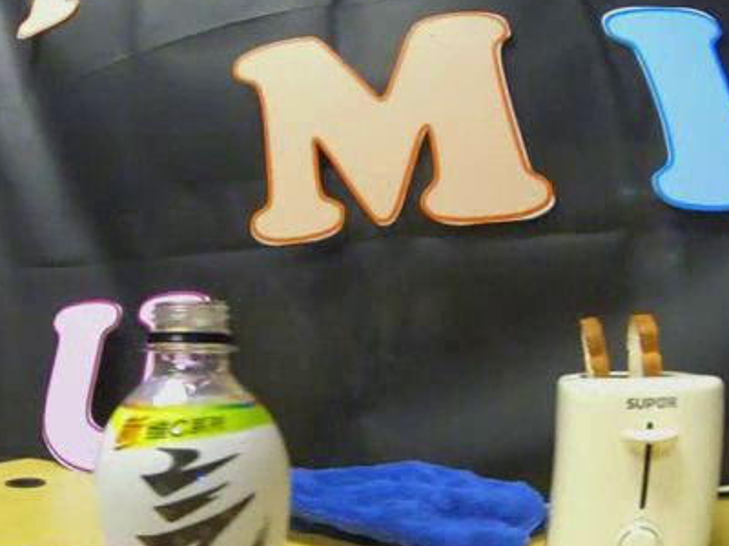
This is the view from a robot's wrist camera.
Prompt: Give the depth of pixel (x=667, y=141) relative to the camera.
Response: 654 millimetres.

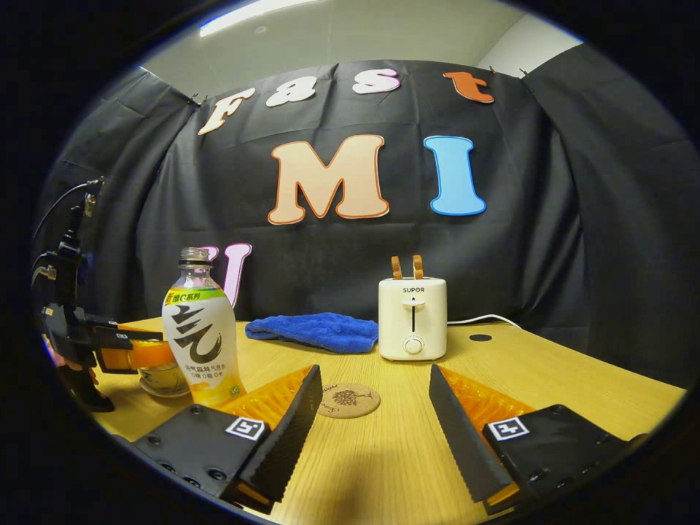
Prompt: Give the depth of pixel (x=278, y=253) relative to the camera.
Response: 775 millimetres.

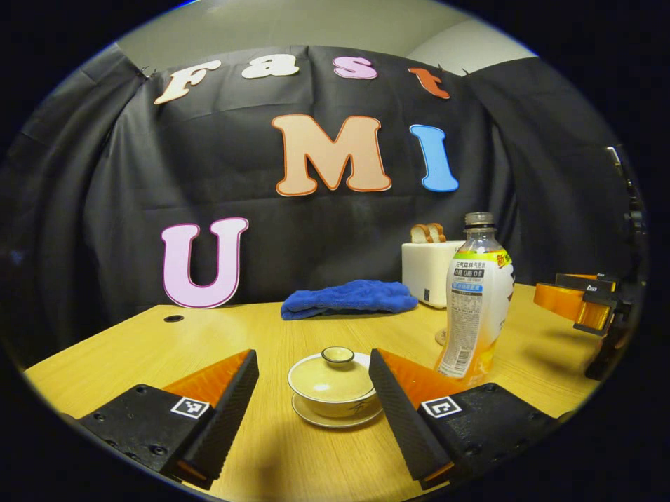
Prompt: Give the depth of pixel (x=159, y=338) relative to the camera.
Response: 319 millimetres.

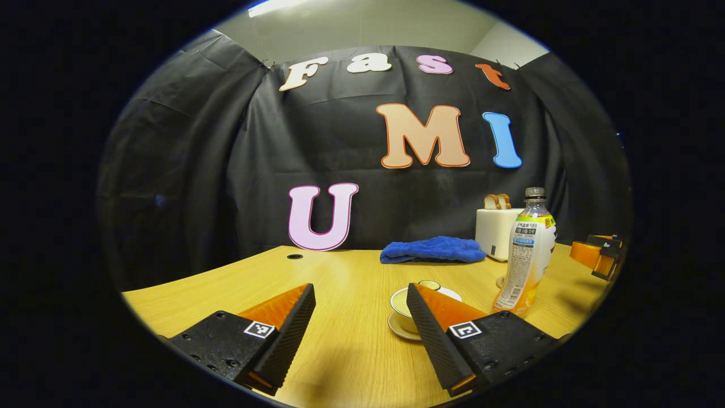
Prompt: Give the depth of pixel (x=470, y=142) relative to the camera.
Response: 643 millimetres.

